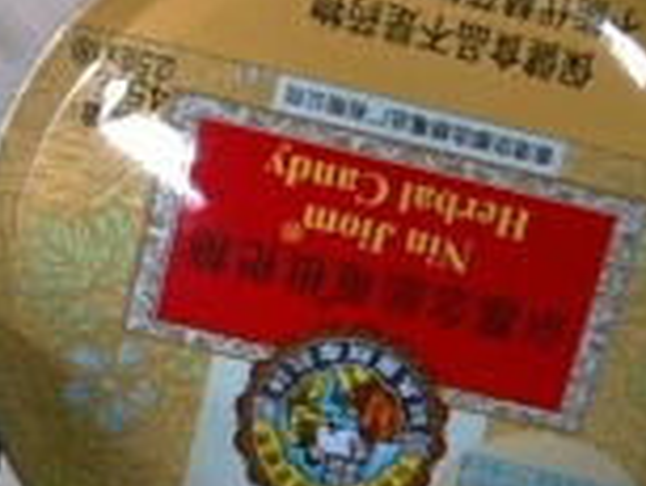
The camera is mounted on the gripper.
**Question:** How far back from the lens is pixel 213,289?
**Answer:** ~73 millimetres

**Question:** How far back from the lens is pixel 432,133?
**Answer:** ~72 millimetres

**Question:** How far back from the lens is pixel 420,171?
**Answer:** ~72 millimetres

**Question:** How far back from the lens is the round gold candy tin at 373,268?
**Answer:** ~73 millimetres

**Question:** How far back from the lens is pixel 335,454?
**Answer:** ~76 millimetres

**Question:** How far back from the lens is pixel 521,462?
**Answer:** ~77 millimetres

